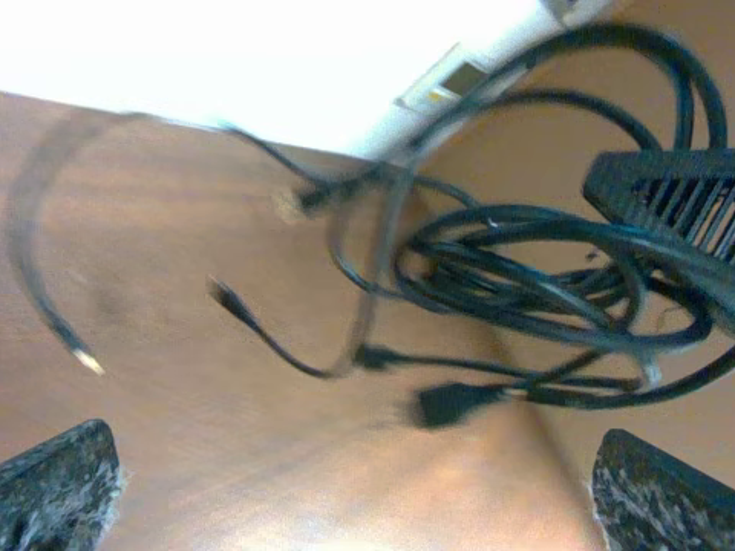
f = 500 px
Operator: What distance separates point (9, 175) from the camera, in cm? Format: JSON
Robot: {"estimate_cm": 39.9}
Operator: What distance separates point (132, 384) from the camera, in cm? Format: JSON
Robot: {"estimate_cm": 38.8}
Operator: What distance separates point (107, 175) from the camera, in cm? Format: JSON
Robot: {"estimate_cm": 47.1}
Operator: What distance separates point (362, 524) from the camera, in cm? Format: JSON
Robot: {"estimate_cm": 48.0}
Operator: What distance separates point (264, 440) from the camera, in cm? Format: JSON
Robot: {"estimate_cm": 44.8}
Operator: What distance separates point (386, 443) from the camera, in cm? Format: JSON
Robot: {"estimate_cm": 56.5}
